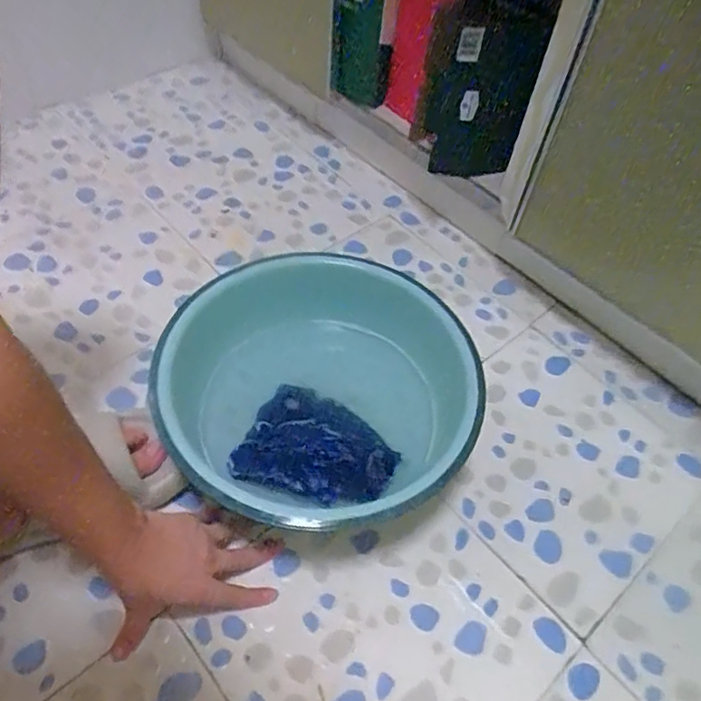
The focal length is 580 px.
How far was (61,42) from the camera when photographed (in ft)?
3.71

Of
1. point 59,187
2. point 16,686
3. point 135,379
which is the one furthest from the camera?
point 59,187

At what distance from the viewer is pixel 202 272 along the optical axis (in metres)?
0.83

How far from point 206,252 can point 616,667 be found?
0.71 meters

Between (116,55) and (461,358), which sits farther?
(116,55)

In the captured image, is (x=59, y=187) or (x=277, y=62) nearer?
(x=59, y=187)

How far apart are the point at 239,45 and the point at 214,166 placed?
0.923ft

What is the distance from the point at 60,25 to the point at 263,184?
0.56 m

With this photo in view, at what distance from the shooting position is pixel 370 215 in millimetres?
946

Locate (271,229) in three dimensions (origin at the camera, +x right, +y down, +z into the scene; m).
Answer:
(-0.121, -0.184, 0.885)

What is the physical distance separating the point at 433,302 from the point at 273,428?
229 millimetres

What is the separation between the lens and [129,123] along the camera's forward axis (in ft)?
3.35

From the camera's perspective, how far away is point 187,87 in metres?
1.09

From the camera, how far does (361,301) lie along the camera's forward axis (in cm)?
71.3

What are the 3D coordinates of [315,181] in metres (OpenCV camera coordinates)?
(-0.057, -0.278, 0.957)

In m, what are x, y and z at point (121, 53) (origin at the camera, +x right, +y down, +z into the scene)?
(-0.445, -0.577, 1.132)

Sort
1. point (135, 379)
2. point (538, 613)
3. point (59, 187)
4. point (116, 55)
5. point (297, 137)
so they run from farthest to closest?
1. point (116, 55)
2. point (297, 137)
3. point (59, 187)
4. point (135, 379)
5. point (538, 613)

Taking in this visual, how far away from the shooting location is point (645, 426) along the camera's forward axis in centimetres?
73.3

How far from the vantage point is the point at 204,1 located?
1.08 m

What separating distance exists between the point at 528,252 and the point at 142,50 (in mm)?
848

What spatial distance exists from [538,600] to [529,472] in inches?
5.77

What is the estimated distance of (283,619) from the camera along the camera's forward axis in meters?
0.57

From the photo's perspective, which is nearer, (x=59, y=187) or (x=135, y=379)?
(x=135, y=379)
